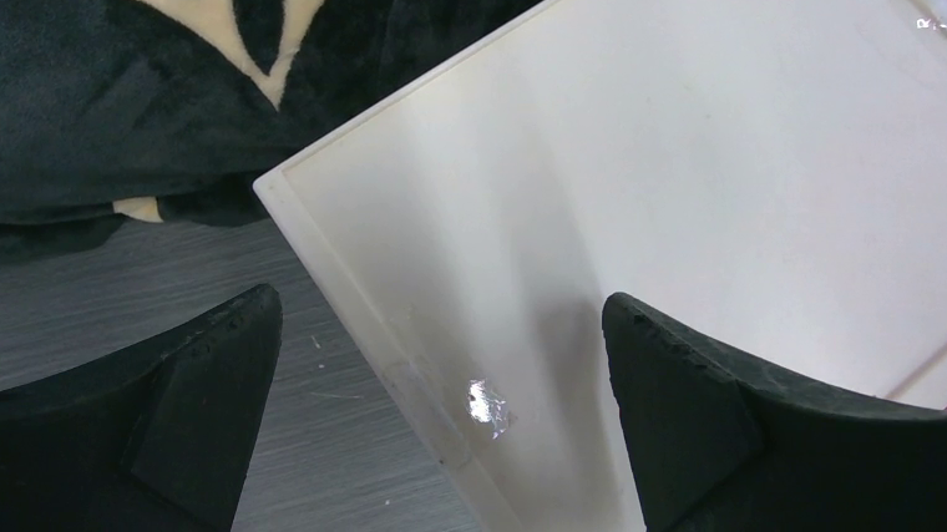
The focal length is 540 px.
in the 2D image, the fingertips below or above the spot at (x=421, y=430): above
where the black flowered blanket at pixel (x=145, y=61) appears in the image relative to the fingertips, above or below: above
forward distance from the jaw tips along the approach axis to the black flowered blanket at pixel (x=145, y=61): 6.2 in
